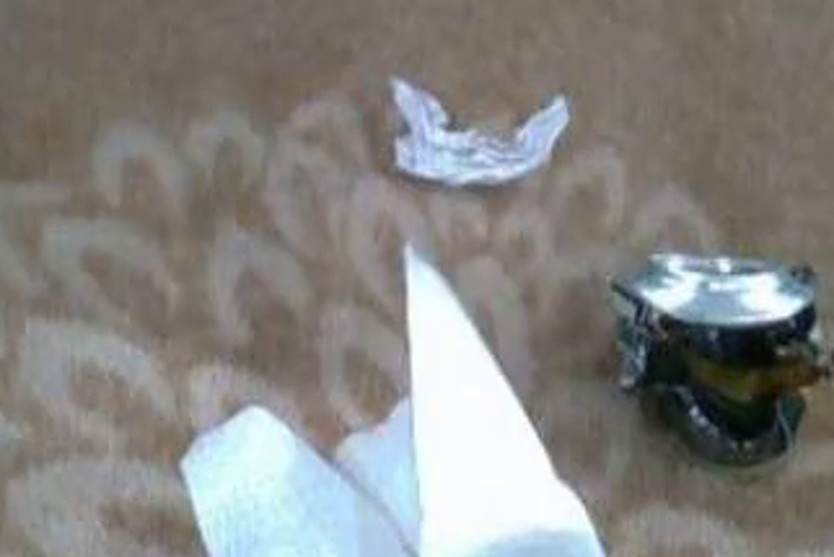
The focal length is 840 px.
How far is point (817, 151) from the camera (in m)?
0.42
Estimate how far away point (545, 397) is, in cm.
31.0
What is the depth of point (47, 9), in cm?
41.5
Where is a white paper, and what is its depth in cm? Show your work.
Position in the image: (446, 156)
Edges: (407, 130), (552, 146)
Size in pixels = √((552 − 407)² + (146 − 130)²) = 146 px
Actual size ≈ 6.4 cm
Distance from the camera = focal length × actual size ÷ size in pixels = 840 × 6.4 ÷ 146 = 36.8 cm
